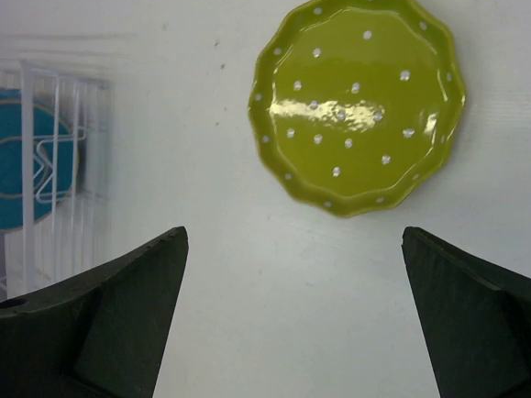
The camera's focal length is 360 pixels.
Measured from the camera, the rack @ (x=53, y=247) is 24.5 inches away.
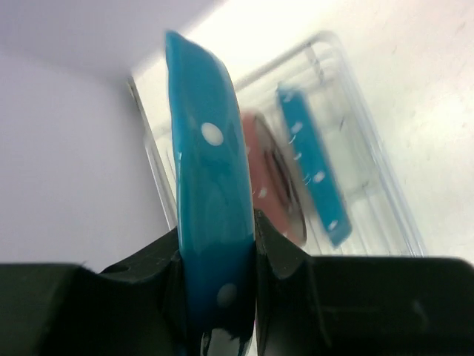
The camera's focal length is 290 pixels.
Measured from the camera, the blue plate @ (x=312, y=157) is 9.8 inches away.
